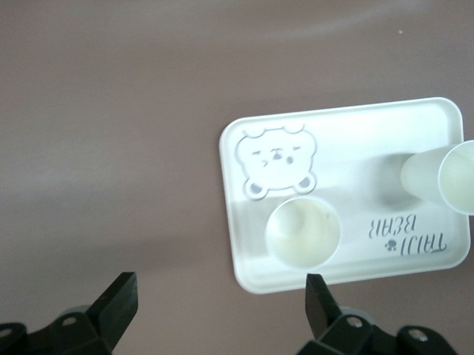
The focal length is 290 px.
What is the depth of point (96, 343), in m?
0.09
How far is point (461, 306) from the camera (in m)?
0.38
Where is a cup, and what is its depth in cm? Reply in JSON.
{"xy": [304, 227], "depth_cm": 37.0}
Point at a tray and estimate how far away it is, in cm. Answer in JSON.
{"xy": [343, 155], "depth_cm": 36.7}
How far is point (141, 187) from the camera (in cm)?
36.1
